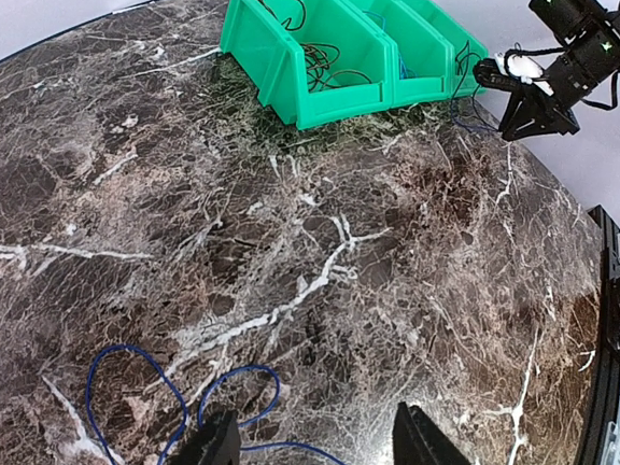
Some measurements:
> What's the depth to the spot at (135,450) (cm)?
16.8
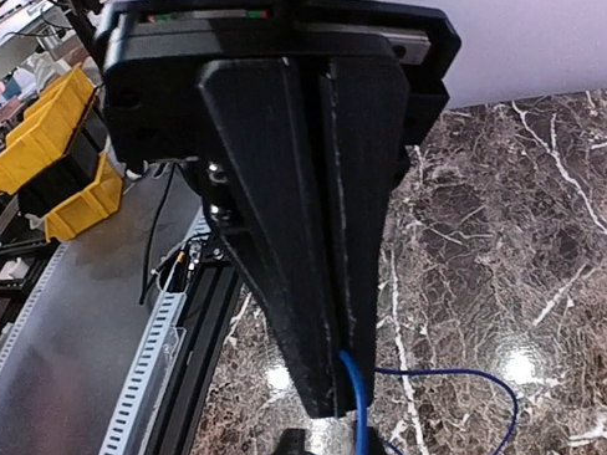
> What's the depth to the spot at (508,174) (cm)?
46.0
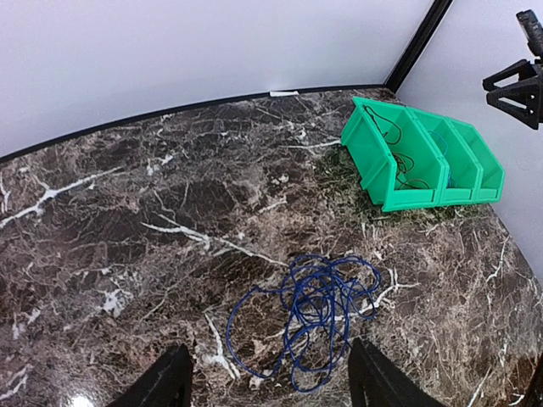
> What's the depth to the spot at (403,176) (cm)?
46.1
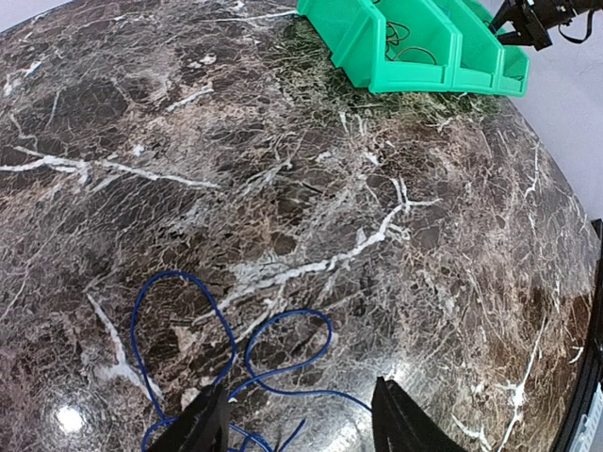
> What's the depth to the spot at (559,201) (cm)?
38.4
